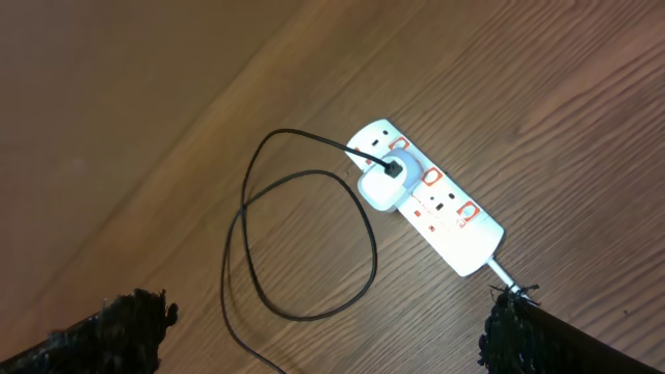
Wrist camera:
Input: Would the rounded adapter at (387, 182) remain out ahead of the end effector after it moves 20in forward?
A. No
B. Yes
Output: A. No
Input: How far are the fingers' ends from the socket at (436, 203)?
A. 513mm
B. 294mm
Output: B. 294mm
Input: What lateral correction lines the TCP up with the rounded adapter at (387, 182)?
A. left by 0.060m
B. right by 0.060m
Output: B. right by 0.060m
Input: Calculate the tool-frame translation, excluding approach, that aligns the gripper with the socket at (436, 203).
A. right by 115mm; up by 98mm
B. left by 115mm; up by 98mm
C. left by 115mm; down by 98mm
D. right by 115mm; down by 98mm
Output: D. right by 115mm; down by 98mm
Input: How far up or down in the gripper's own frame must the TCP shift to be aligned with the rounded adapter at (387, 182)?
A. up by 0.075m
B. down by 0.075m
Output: B. down by 0.075m
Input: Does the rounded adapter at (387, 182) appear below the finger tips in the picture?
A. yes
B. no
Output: B. no
